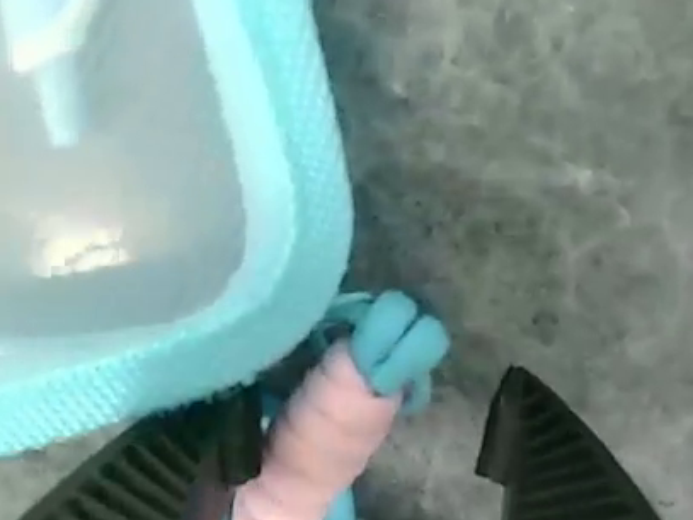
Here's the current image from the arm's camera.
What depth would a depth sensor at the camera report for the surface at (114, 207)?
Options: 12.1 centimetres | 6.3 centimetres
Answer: 12.1 centimetres
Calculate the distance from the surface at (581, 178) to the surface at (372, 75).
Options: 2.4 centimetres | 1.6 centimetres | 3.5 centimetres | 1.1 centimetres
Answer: 3.5 centimetres
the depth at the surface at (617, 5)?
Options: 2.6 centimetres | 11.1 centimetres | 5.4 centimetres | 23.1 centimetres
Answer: 11.1 centimetres
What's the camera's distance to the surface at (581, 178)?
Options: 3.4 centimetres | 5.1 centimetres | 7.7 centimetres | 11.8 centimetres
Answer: 11.8 centimetres
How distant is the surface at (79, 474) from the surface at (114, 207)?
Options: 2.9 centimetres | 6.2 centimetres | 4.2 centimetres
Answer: 4.2 centimetres
